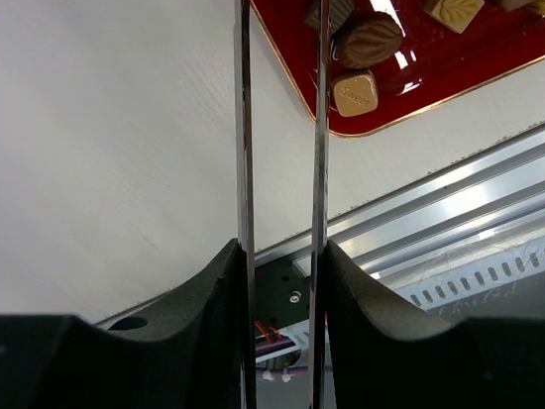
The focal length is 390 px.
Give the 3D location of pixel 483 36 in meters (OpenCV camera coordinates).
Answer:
(0.115, -0.092, 0.206)

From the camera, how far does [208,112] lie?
0.843 feet

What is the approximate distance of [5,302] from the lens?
0.41m

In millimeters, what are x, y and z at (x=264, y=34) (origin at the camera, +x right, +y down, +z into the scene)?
(-5, -98, 224)

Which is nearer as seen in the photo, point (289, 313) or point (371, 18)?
point (371, 18)

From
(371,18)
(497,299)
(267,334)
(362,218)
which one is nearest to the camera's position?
(371,18)

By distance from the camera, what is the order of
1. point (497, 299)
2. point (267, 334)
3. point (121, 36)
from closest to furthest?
point (121, 36) < point (497, 299) < point (267, 334)

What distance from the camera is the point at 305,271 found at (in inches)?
13.01

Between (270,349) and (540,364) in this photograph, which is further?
(270,349)

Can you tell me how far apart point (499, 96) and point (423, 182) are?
0.07 m

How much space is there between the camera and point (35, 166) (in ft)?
0.98

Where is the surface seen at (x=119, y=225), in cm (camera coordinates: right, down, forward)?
(-12.5, 1.7, 32.4)

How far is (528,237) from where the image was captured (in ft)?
0.93

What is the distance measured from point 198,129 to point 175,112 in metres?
0.02

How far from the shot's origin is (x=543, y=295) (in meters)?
0.32

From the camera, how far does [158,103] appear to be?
25.7 centimetres

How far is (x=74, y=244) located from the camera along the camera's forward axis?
1.125 ft

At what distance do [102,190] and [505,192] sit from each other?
0.977 feet

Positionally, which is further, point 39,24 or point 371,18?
point 39,24

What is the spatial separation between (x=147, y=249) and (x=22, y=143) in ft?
0.40

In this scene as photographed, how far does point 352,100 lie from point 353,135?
2.0cm

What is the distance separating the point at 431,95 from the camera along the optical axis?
0.22 metres
